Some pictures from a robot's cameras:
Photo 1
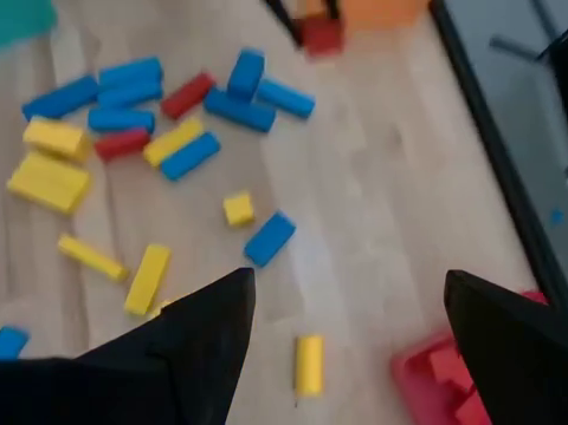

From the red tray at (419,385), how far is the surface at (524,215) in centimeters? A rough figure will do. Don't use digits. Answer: Twenty-six centimetres.
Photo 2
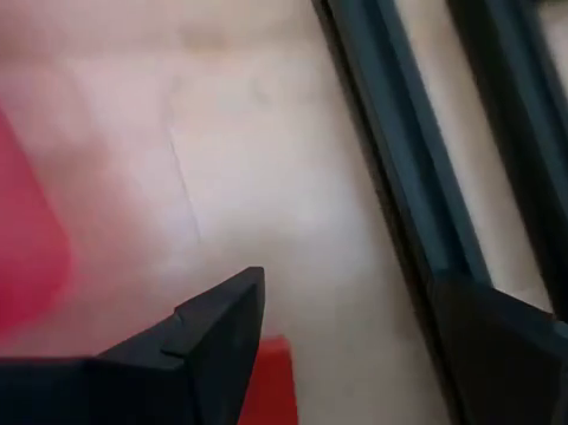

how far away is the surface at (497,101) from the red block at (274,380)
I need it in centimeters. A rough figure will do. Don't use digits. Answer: Thirteen centimetres.
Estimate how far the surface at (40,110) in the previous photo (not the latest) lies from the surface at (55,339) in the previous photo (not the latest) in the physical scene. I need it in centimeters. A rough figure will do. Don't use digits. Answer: Twenty-seven centimetres.
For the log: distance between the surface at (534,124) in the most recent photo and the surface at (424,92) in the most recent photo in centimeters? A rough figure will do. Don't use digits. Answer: Four centimetres.
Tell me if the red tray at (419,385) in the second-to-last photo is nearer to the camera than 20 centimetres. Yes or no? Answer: No.
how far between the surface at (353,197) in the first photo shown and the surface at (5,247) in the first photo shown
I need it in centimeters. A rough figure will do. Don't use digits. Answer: Forty-one centimetres.
